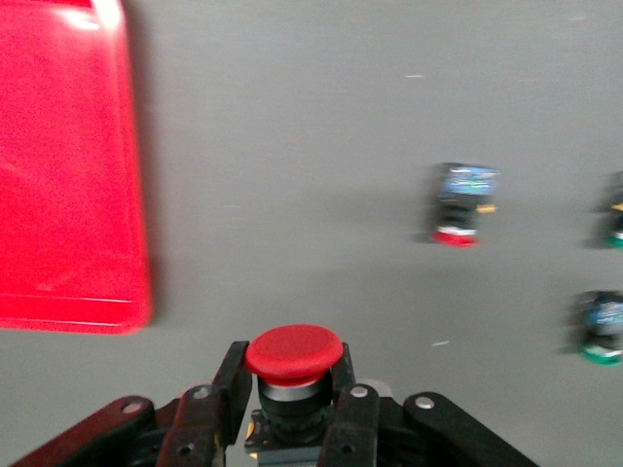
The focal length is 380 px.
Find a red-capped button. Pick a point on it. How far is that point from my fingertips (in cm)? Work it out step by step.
Where the fingertips would meet: at (290, 380), depth: about 16.4 cm
Red-capped button: at (293, 352), depth: about 13.8 cm
Ahead = object depth - fingertip depth = 13.8 - 16.4 = -2.6 cm
Right of the fingertips: about 0.3 cm
Down from the fingertips: about -2.0 cm
Distance = sqrt(ahead^2 + right^2 + down^2) = sqrt((-2.6)^2 + 0.3^2 + (-2.0)^2) = 3.3 cm
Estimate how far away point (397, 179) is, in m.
0.37
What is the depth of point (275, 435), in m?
0.14
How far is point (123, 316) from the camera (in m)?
0.40
